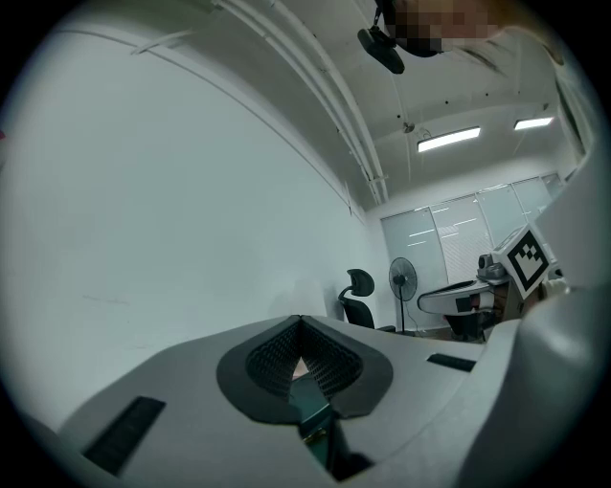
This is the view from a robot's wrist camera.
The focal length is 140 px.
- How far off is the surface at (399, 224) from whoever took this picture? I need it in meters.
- Approximately 2.82 meters.
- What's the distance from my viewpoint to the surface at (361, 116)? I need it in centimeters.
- Approximately 129 centimeters.
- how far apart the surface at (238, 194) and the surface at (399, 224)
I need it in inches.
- Approximately 128 inches.
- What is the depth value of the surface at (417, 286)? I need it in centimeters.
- Approximately 240 centimeters.
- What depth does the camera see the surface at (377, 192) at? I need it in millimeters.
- Approximately 2695 millimeters.
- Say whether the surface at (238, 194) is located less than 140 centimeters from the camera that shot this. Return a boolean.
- True
